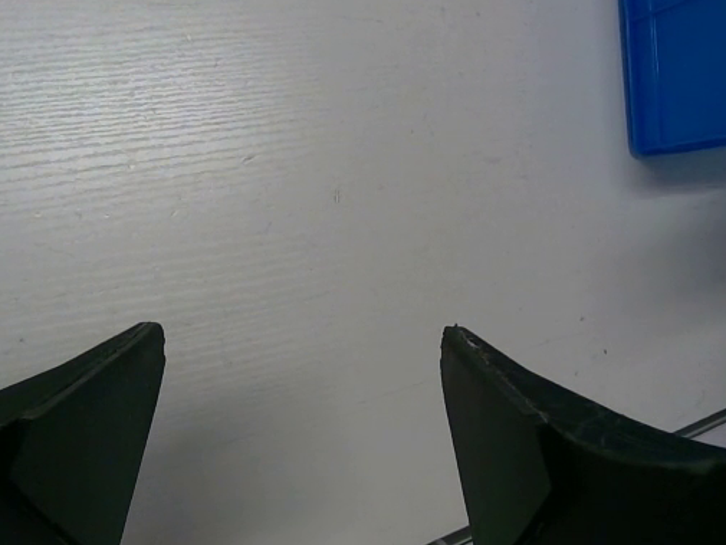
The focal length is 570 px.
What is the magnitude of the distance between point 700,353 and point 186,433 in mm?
373

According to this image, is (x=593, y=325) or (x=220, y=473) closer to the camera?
(x=220, y=473)

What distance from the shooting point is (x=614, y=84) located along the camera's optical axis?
0.379 metres

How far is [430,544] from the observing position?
32.5 cm

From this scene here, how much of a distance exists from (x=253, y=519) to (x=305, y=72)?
22.3 cm

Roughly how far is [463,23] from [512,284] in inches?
6.00

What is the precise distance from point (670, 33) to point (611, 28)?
0.120 ft

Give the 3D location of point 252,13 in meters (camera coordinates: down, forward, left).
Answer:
(-0.124, 0.266, 0.053)

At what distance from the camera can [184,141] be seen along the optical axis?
253 millimetres

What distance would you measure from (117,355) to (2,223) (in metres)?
0.148

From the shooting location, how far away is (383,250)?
11.95 inches

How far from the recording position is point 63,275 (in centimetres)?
23.1

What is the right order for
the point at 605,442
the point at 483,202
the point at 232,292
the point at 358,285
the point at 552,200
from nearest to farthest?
the point at 605,442 < the point at 232,292 < the point at 358,285 < the point at 483,202 < the point at 552,200

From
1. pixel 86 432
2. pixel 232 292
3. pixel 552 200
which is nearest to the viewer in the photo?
pixel 86 432

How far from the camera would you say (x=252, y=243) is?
270 millimetres

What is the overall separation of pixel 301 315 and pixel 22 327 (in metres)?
0.126

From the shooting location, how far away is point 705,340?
432mm

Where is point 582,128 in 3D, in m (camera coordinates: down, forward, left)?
(-0.091, 0.367, -0.139)

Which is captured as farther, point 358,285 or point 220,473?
point 358,285

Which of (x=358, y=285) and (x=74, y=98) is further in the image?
(x=358, y=285)

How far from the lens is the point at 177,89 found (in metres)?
0.251

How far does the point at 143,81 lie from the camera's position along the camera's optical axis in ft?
0.799

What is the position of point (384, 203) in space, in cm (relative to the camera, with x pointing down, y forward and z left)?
(-3.7, 30.3, -1.1)
